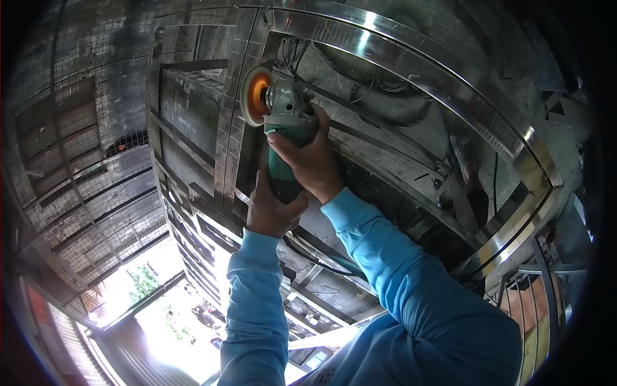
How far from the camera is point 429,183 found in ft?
2.71

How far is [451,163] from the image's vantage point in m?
0.72

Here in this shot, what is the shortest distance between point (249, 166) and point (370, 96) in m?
0.71

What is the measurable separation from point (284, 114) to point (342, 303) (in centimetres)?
53.7

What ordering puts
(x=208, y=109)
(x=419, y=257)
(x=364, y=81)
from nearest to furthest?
(x=419, y=257)
(x=208, y=109)
(x=364, y=81)

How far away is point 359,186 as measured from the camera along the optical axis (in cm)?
33.7

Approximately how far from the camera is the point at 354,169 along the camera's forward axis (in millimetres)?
330

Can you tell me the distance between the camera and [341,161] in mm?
335

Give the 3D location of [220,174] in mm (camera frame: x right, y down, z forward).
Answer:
(-183, -25, 448)

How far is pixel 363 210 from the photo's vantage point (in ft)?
0.94

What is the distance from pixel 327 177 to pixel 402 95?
725 millimetres

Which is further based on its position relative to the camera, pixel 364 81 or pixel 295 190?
pixel 364 81

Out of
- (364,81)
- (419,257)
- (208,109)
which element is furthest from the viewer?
(364,81)

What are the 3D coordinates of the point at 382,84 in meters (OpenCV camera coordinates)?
(0.389, -0.458, 0.754)

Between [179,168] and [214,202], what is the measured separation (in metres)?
0.29

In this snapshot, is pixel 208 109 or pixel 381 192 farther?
pixel 208 109

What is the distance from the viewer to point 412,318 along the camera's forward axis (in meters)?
0.18

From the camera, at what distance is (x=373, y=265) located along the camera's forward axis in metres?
0.29

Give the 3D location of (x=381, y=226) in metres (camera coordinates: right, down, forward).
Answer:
(0.136, 0.067, 0.294)

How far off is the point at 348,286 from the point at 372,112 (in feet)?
2.47

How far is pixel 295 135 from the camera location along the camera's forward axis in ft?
0.90

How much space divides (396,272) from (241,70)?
16.81 inches
